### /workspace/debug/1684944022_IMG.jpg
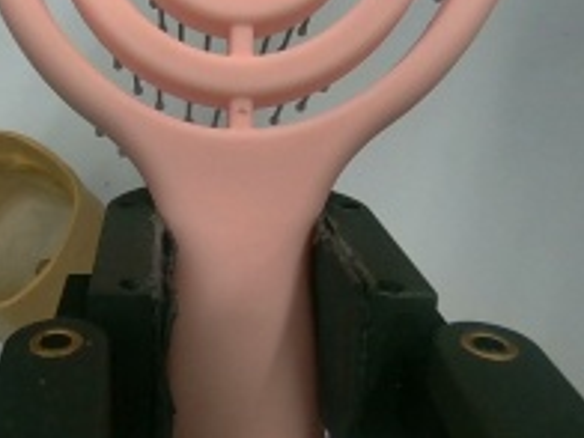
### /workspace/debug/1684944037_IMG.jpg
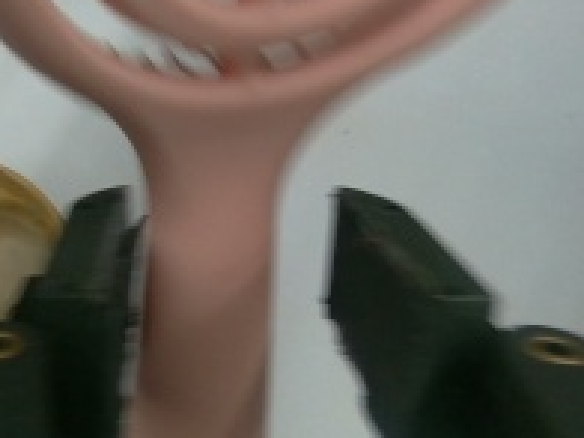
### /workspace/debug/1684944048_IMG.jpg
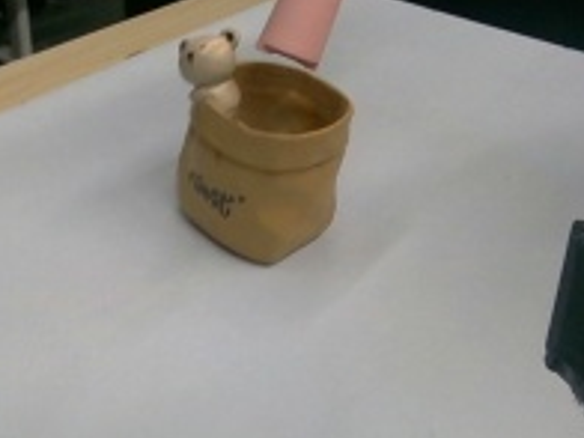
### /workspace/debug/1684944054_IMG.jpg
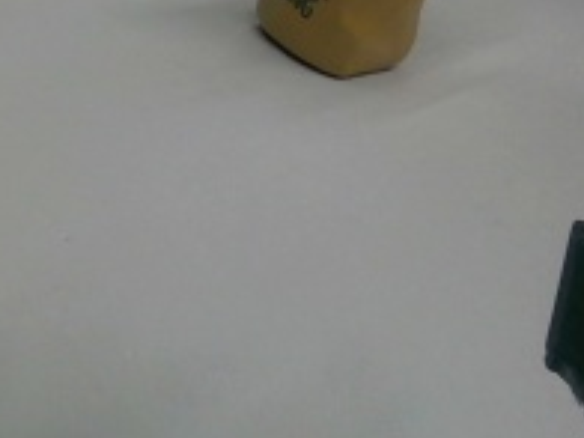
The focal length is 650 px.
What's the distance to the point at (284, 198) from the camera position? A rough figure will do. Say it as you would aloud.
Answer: twenty-five centimetres
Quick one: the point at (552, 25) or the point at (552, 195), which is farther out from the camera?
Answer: the point at (552, 25)
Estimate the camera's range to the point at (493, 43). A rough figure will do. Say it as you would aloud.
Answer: forty-two centimetres
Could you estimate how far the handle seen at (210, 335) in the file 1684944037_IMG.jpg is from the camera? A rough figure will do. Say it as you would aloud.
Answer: twelve centimetres
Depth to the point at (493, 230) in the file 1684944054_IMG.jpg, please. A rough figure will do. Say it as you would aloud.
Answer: twenty-seven centimetres
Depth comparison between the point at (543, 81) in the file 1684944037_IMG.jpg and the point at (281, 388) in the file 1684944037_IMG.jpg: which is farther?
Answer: the point at (543, 81) in the file 1684944037_IMG.jpg
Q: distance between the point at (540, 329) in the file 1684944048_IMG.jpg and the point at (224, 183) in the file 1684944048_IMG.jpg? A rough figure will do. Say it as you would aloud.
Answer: sixteen centimetres
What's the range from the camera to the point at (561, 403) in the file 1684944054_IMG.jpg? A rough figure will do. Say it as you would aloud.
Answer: twenty-one centimetres
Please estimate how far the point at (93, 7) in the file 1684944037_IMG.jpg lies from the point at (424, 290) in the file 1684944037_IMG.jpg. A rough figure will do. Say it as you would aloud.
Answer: thirty-five centimetres
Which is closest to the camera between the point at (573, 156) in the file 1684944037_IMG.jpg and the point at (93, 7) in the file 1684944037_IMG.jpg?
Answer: the point at (573, 156) in the file 1684944037_IMG.jpg
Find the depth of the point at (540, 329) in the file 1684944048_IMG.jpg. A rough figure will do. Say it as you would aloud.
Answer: thirty-three centimetres
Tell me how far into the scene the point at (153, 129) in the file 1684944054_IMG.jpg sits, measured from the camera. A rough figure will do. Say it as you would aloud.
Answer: twenty-six centimetres
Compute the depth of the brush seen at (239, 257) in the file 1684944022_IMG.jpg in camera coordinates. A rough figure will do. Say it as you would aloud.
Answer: eight centimetres
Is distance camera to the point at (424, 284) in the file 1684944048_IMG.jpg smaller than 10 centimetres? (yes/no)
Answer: no
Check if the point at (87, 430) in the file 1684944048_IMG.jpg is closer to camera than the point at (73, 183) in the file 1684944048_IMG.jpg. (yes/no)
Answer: yes
